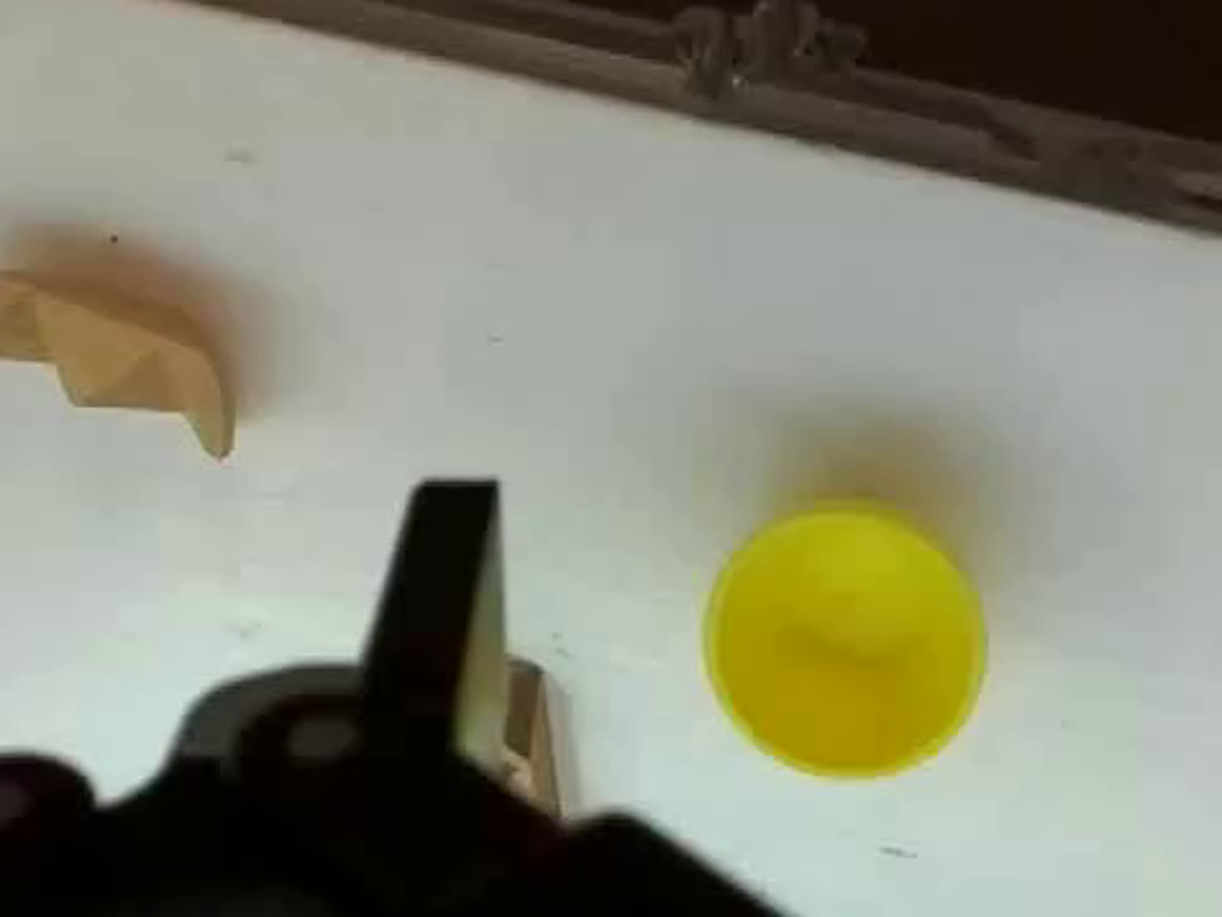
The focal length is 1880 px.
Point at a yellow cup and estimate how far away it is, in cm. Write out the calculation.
Position in the image: (839, 608)
Opposite edges: (744, 543), (944, 742)
Size in the image = √((944 − 744)² + (742 − 543)²) = 282 px
True size ≈ 5.9 cm
Distance = focal length × true size ÷ size in the image = 1880 × 5.9 ÷ 282 = 39.3 cm
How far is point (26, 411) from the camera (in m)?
0.45
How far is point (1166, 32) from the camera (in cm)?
107.5
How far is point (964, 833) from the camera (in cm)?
42.8
